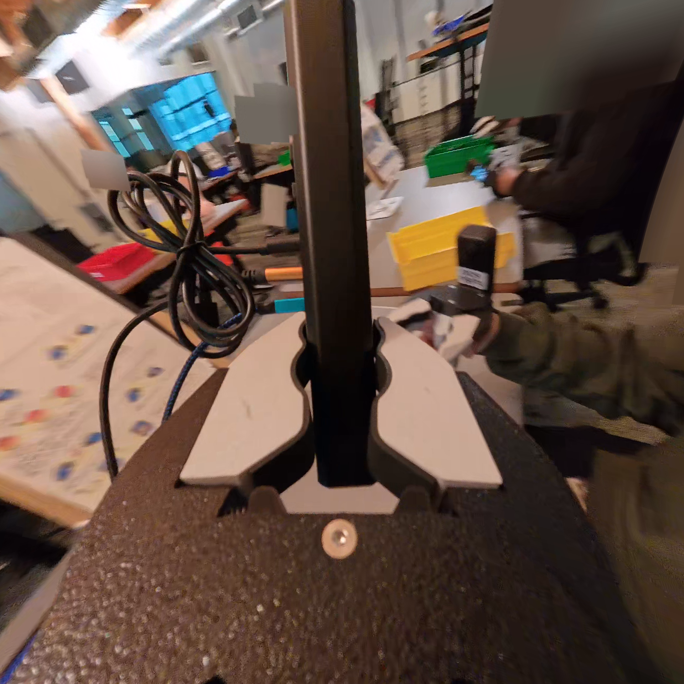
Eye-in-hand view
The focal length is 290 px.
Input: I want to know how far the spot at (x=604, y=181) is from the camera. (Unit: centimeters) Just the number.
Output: 75.9
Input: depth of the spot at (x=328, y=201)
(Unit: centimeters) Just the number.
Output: 9.5
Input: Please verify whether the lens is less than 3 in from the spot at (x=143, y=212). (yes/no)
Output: No.
